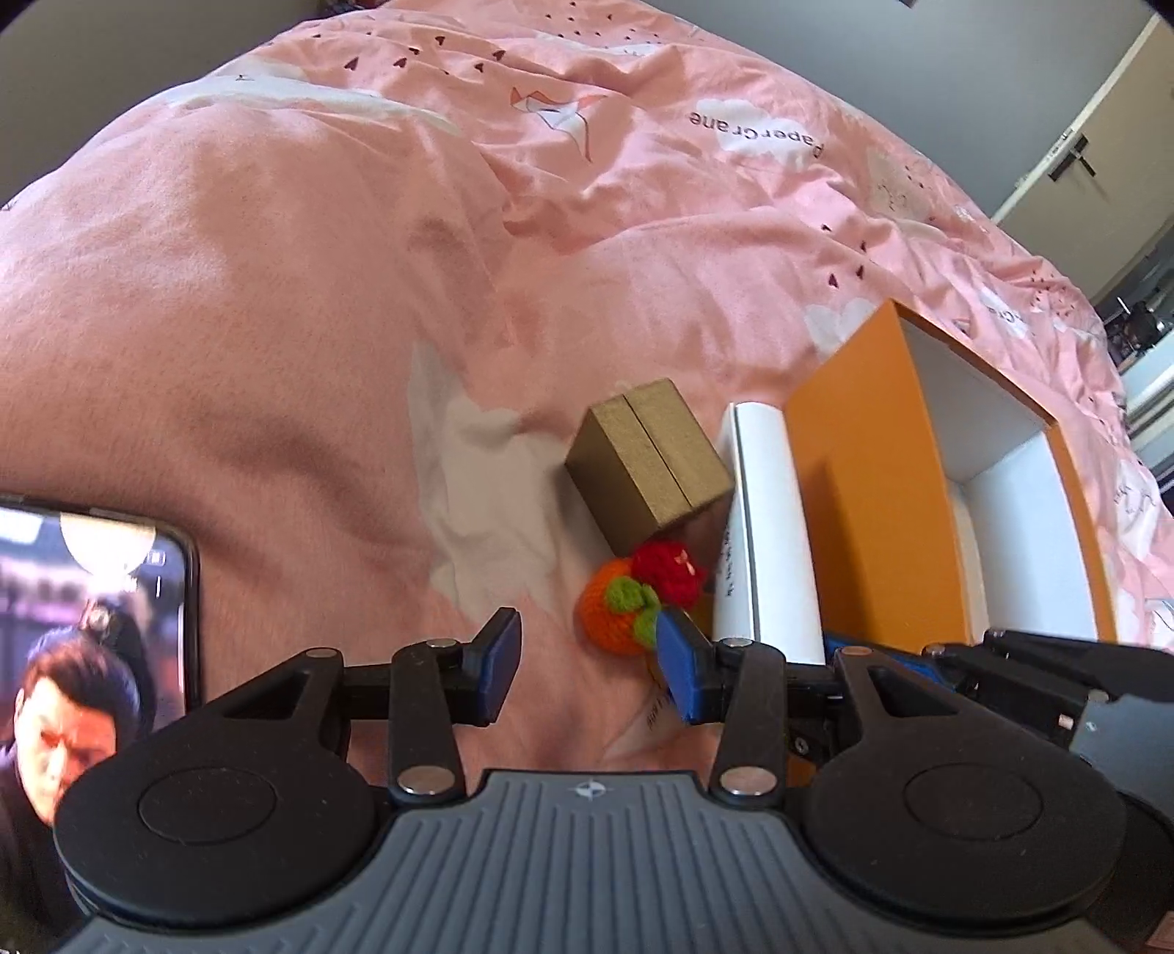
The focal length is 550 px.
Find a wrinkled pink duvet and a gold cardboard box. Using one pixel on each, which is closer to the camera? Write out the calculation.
Wrinkled pink duvet: at (315, 316), depth ≈ 14.4 cm
Gold cardboard box: at (646, 468), depth ≈ 22.3 cm
Comparison: 14.4 < 22.3
Answer: wrinkled pink duvet
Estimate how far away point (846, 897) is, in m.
0.039
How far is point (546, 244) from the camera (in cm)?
32.8
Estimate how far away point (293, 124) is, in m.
0.165
